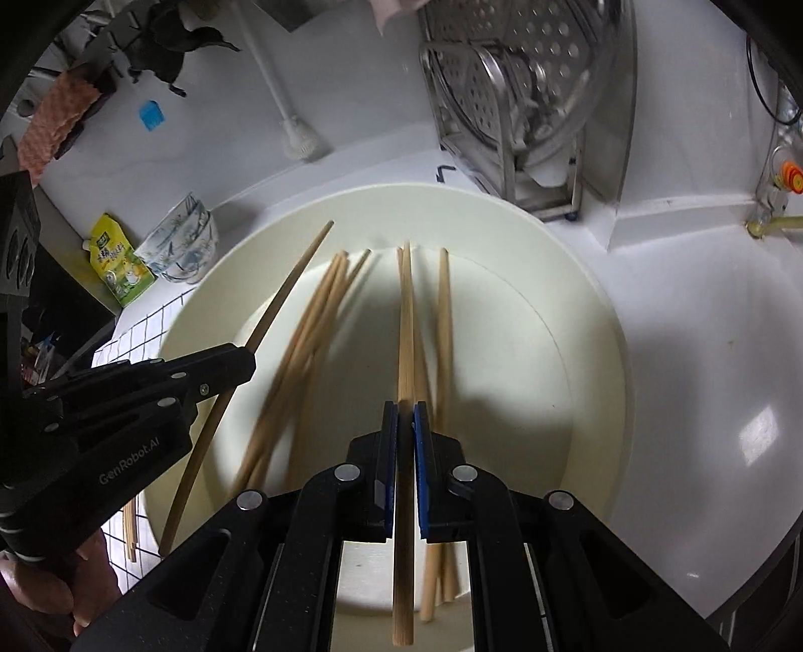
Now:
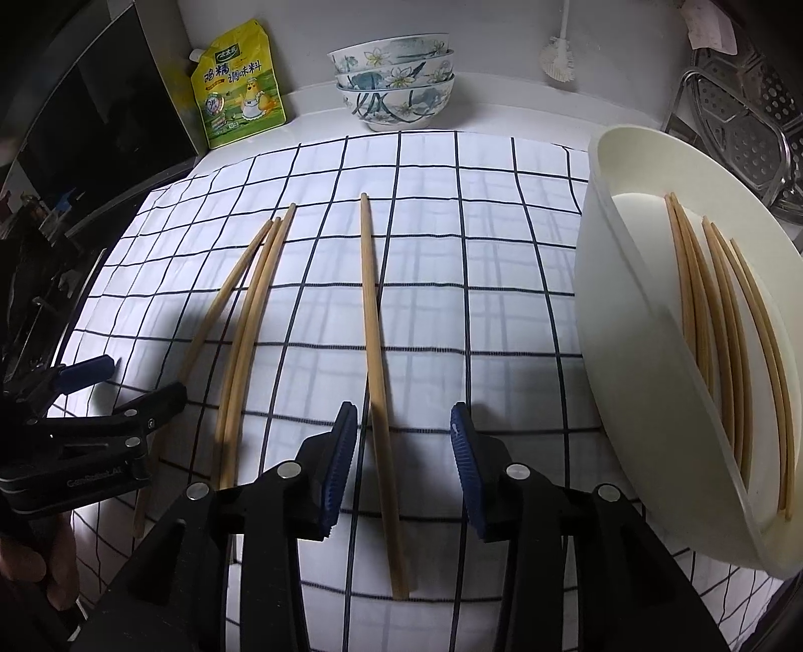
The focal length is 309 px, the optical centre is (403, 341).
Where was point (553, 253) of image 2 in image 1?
hidden
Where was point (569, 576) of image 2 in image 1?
on the gripper
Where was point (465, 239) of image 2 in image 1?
hidden
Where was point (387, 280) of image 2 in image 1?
hidden
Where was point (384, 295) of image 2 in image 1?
hidden
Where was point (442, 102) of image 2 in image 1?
[205, 250]
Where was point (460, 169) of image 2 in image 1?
hidden
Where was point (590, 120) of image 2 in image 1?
[356, 169]
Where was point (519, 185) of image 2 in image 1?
hidden
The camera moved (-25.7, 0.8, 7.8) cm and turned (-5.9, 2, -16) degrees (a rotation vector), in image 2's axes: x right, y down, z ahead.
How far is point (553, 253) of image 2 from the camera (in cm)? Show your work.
Same point in image 1: hidden, so can't triangulate
Estimated depth: about 17.1 cm
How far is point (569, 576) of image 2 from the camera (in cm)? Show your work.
Same point in image 1: it moves with the camera, so can't triangulate
Estimated depth: about 9.2 cm
